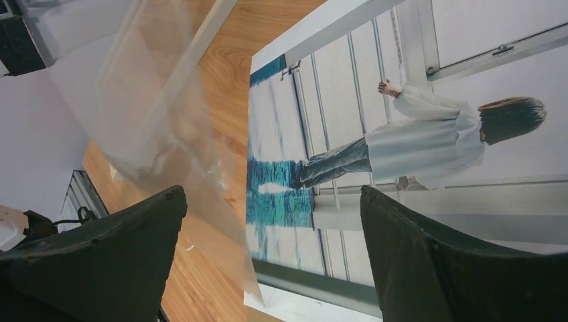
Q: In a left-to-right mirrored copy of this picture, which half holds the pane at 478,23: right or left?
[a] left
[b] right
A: a
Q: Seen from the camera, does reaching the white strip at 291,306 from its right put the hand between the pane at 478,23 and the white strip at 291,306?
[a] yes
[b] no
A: a
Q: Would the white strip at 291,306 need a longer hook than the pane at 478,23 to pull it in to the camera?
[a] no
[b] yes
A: b
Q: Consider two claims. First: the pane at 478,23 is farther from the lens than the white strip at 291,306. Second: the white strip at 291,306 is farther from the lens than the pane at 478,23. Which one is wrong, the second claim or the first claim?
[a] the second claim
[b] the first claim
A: b
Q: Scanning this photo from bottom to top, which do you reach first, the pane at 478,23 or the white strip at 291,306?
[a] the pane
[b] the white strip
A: b
